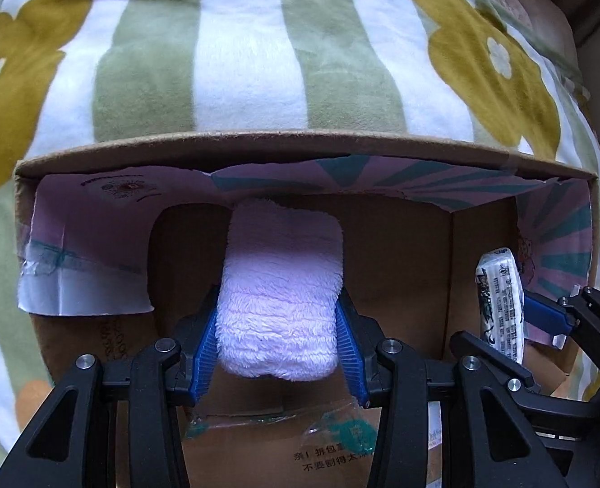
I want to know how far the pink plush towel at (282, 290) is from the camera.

About 10.1cm

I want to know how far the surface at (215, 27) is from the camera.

About 15.9cm

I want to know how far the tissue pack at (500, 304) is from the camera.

About 10.9cm

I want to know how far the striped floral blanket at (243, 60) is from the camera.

About 14.9cm

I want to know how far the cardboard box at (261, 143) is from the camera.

About 6.6cm

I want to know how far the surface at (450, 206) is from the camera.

About 17.1cm

